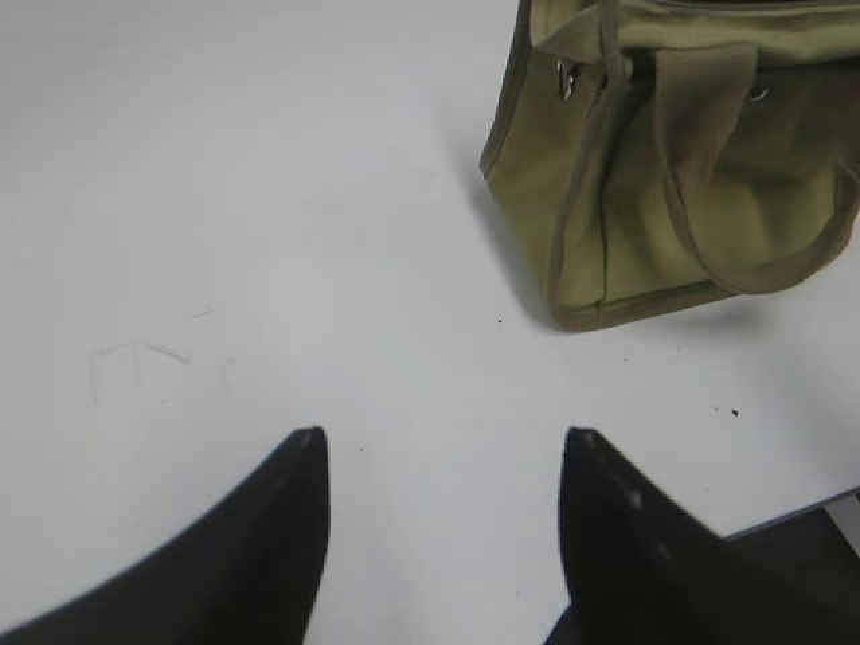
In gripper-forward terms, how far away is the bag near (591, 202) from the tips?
About 0.272 m.
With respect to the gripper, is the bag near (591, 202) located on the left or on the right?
Right.
